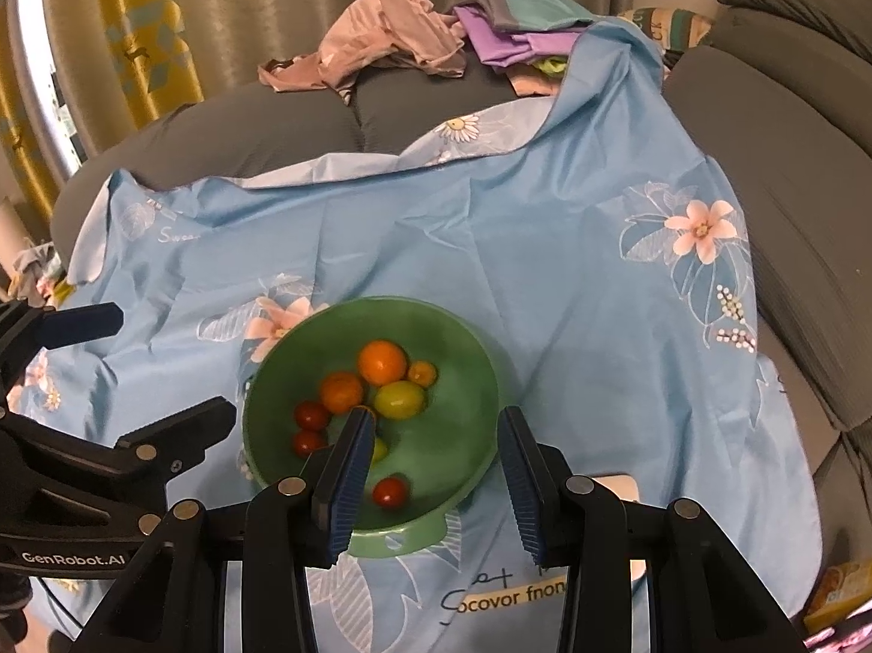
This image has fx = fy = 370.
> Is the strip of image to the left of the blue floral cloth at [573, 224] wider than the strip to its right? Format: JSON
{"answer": "yes"}
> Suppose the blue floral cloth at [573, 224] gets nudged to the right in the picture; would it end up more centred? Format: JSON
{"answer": "no"}
